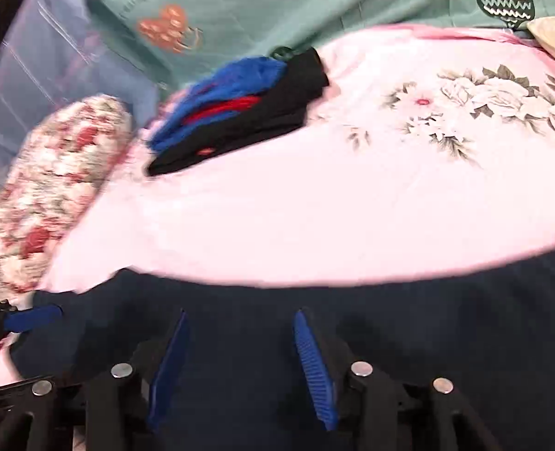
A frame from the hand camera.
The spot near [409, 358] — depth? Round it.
Approx. 13 centimeters.
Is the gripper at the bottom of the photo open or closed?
Open
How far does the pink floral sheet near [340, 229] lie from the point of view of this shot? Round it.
Approx. 23 centimeters.
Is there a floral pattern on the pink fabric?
Yes, the pink fabric has a floral pattern.
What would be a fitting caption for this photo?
Robot gripper over dark fabric on a bed
